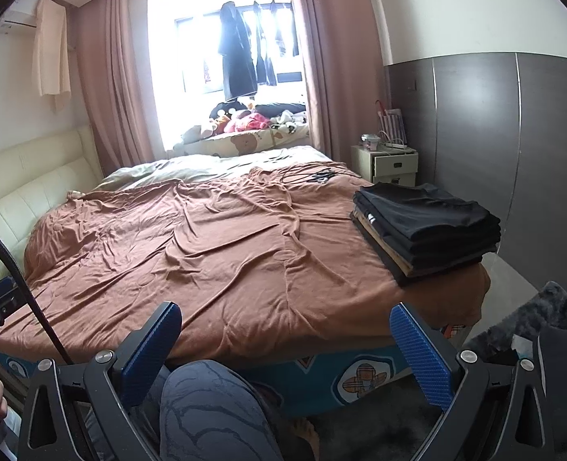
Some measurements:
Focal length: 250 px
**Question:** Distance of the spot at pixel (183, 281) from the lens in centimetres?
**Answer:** 51.7 centimetres, roughly.

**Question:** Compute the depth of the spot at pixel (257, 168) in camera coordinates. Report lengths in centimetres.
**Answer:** Looks like 111.9 centimetres.

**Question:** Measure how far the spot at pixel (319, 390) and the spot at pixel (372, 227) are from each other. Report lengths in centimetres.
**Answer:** It comes to 38.2 centimetres.

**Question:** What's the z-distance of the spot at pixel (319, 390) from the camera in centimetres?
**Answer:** That's 44.8 centimetres.

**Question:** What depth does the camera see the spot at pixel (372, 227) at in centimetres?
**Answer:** Maybe 55.0 centimetres.

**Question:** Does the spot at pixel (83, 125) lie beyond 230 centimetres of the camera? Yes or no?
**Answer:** No.

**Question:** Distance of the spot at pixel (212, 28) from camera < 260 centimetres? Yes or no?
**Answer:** Yes.

